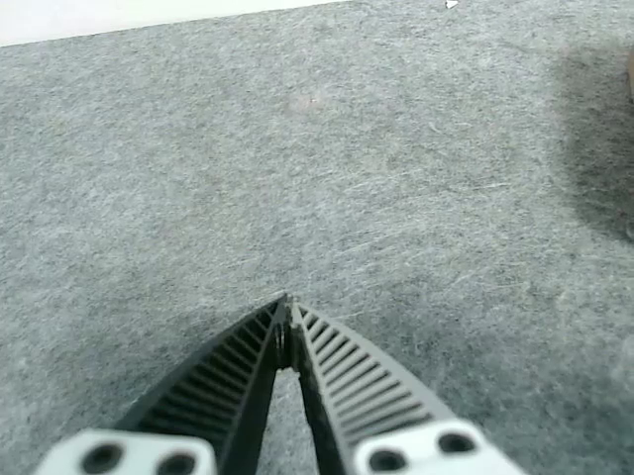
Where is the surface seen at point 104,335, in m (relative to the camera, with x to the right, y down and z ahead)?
(-0.102, 0.047, 0.216)

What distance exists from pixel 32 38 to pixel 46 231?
0.27 meters

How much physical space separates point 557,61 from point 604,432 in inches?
9.31

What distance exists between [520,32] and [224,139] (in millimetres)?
224

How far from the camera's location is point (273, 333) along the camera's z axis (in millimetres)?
116

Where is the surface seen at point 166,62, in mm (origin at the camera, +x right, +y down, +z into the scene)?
(-123, -144, 369)

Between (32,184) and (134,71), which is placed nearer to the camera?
(32,184)

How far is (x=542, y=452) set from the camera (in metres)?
0.16

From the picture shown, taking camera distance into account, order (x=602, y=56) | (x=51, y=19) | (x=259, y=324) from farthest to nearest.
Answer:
1. (x=51, y=19)
2. (x=602, y=56)
3. (x=259, y=324)

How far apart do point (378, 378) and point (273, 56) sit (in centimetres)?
31.2

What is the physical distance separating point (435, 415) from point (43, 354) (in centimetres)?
20.4

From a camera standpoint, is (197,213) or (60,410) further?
(197,213)

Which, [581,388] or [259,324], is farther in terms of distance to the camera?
[581,388]

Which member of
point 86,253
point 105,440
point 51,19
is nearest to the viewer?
point 105,440

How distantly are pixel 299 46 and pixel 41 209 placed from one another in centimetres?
22.1

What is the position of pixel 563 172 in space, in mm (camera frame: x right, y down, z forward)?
(129, -34, 235)

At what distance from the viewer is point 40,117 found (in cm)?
34.8

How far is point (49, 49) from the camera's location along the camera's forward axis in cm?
41.8

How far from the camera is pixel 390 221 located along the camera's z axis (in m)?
0.23

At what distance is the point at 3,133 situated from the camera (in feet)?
1.13

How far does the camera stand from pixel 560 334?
18.3 cm

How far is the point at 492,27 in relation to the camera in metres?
0.33

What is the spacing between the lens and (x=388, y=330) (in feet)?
0.64
